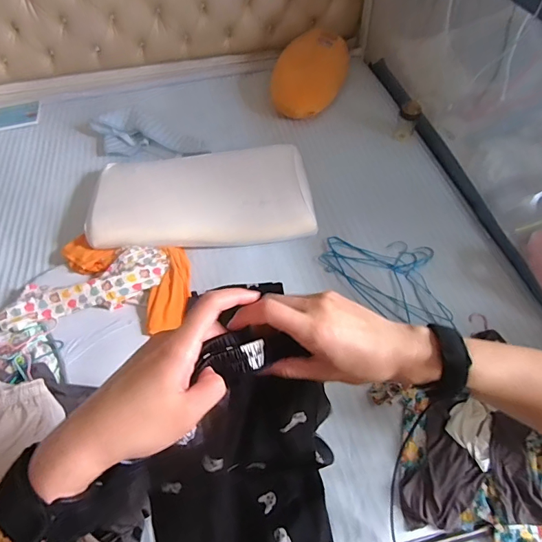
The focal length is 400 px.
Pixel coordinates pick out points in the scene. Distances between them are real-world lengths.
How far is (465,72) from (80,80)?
151.1 cm

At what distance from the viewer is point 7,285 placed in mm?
1146

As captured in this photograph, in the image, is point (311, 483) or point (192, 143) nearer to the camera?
point (311, 483)

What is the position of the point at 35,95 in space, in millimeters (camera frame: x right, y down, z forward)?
(-986, -736, 1682)

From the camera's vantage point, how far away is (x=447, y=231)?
1220 millimetres

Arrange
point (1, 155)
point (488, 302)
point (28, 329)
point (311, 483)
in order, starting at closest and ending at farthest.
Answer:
point (311, 483) → point (28, 329) → point (488, 302) → point (1, 155)

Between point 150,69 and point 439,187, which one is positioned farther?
point 150,69

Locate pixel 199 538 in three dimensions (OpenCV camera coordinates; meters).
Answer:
(-0.135, 0.504, 0.755)

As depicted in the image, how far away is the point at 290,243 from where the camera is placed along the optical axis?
1.192m

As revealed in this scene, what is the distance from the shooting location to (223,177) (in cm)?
124.3

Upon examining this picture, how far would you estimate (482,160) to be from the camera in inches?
51.86

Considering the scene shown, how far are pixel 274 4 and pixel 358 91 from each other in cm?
49.6

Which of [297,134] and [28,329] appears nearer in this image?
[28,329]

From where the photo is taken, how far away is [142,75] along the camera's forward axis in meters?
1.685

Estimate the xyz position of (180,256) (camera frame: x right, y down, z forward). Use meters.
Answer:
(-0.254, -0.042, 1.130)

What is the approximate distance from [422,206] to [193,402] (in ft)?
3.855

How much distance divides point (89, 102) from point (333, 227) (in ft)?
3.772

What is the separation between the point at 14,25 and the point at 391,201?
5.049 ft

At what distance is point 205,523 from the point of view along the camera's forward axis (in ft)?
2.521

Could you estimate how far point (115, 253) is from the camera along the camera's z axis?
113.8 centimetres

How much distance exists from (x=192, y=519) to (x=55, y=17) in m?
1.749

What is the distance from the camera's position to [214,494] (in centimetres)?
79.3

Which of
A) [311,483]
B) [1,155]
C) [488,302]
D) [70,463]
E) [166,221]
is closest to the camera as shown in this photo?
[70,463]
